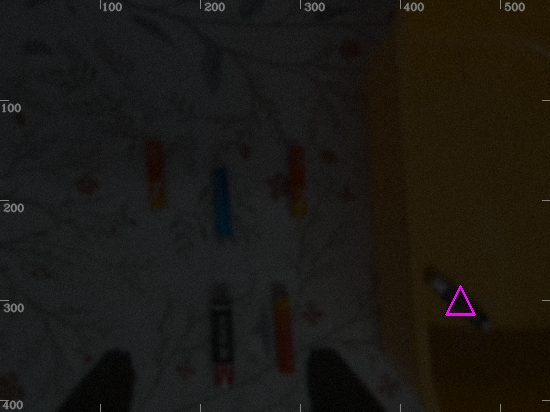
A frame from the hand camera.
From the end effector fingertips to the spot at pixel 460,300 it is 18 cm.
